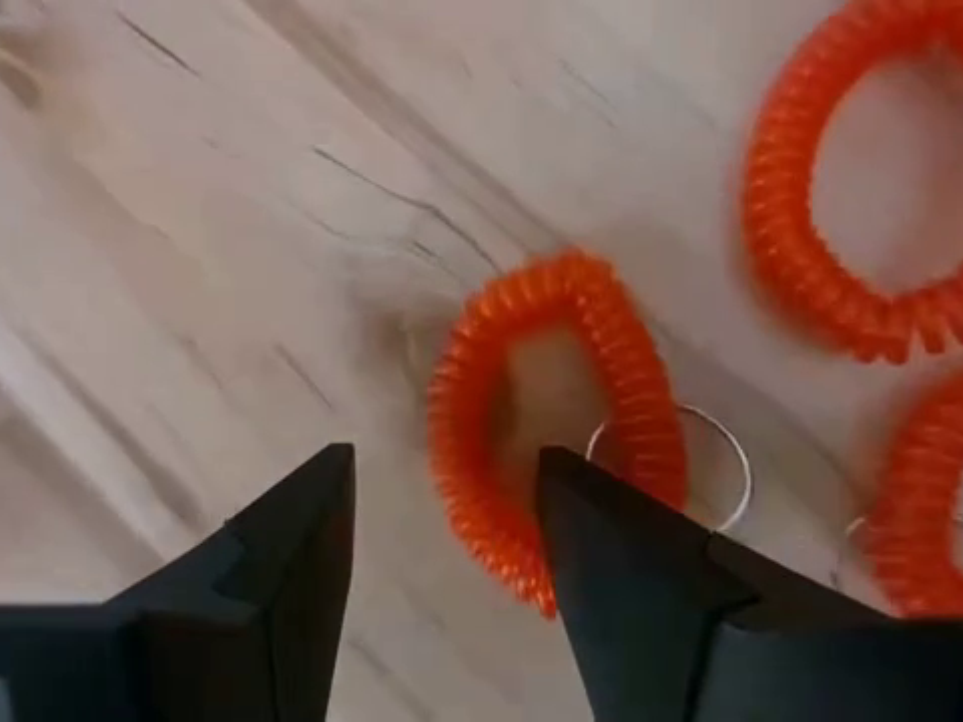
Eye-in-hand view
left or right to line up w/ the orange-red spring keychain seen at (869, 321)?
Right
